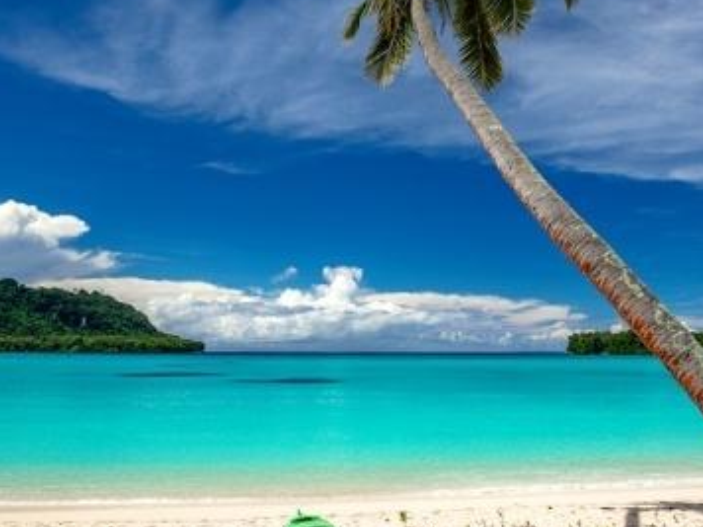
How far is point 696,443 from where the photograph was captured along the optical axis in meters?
22.8

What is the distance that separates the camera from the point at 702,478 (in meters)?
16.5

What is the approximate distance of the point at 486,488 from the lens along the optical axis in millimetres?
15707

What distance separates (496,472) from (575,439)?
7.69 meters

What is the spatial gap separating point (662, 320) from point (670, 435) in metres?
22.3

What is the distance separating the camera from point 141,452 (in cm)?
2213

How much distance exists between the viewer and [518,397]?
155 ft

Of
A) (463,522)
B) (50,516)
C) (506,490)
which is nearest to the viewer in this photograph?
(463,522)

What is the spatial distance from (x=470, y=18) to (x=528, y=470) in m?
11.0

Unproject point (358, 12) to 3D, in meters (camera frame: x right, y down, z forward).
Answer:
(0.18, -5.32, 14.94)

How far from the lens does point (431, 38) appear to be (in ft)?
35.5

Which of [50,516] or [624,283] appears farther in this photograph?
[50,516]

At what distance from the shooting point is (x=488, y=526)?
1049cm

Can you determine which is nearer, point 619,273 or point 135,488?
point 619,273

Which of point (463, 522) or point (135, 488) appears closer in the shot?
point (463, 522)

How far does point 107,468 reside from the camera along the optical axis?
19.2 meters

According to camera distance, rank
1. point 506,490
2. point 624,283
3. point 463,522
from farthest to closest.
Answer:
1. point 506,490
2. point 463,522
3. point 624,283

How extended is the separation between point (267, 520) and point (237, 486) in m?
5.30

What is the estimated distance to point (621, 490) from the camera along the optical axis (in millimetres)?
14740

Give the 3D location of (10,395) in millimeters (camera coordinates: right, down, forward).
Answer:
(-20489, 7860, 46050)

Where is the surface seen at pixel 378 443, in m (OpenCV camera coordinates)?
(0.96, 5.86, 24.27)

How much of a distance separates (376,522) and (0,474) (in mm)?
11665

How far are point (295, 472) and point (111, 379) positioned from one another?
5194 cm
